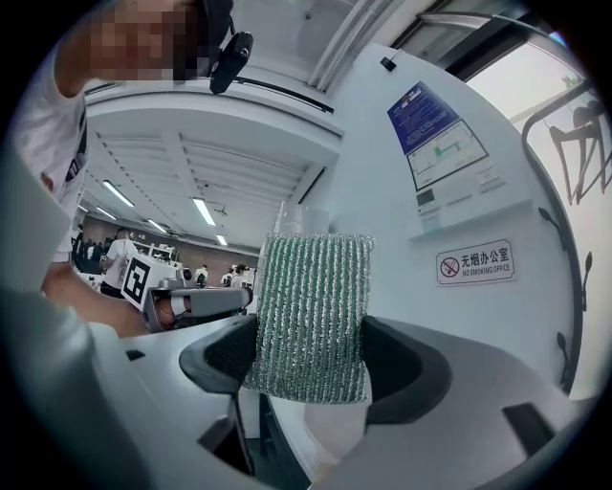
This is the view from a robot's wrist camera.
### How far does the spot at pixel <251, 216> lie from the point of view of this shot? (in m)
That's 3.176 m.

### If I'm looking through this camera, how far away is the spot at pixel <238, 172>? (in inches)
Roughly 75.5 in.

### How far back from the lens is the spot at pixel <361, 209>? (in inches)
Roughly 33.1 in.

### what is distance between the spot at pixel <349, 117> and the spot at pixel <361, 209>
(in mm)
That's roughly 1237 mm.

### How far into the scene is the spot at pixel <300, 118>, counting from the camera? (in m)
The depth is 1.179 m.

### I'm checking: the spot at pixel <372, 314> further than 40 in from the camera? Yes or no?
No.

